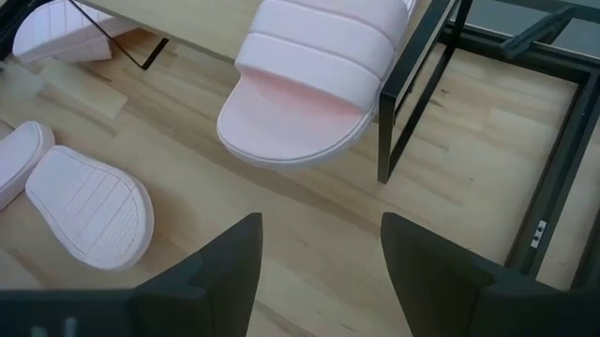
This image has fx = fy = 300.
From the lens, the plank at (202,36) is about 11.0 inches away.
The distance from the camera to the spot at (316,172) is 14.7 inches.
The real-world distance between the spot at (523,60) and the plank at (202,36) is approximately 14.1 inches.
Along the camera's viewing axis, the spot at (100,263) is 12.4 inches out.
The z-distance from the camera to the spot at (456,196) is 13.0 inches.
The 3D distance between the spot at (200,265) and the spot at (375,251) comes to 11.5 inches.
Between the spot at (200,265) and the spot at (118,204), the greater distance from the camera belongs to the spot at (118,204).
